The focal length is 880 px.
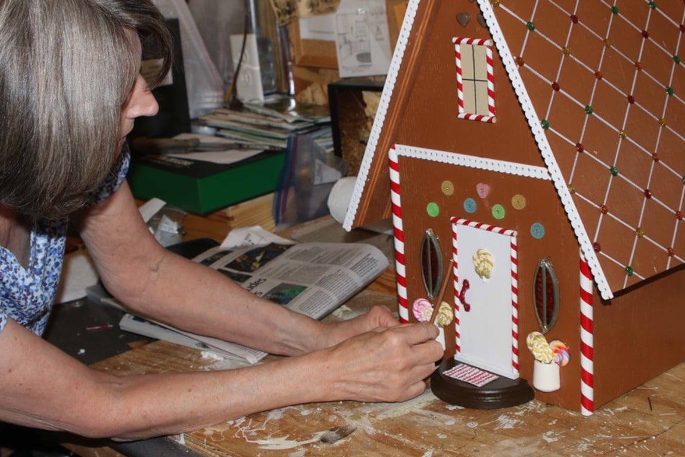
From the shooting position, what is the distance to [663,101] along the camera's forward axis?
3.67 ft

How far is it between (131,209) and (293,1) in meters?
1.16

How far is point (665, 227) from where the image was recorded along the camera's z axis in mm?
1055

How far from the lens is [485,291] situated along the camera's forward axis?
116cm

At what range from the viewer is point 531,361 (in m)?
1.13

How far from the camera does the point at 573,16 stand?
1.07 meters

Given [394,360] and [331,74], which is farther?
[331,74]

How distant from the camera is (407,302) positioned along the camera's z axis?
1.29m

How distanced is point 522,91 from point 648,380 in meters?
0.44

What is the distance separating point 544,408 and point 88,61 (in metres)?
0.69

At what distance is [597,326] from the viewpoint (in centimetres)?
106

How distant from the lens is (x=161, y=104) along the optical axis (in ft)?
7.29

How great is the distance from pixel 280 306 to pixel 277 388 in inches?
9.0

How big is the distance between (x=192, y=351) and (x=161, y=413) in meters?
0.30

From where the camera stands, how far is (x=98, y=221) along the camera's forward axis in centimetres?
125

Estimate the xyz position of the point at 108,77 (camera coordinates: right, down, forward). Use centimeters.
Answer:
(-24, -15, 89)

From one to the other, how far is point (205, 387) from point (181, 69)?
1.34 meters

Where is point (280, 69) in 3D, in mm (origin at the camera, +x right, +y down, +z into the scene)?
(-170, -436, 2421)

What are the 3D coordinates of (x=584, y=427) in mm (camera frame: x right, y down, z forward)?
(291, 239, 1057)

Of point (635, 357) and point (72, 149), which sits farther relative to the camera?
point (635, 357)

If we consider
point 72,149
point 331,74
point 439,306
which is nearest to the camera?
point 72,149

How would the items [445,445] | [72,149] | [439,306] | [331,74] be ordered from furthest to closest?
[331,74], [439,306], [445,445], [72,149]

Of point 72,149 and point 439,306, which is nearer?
point 72,149
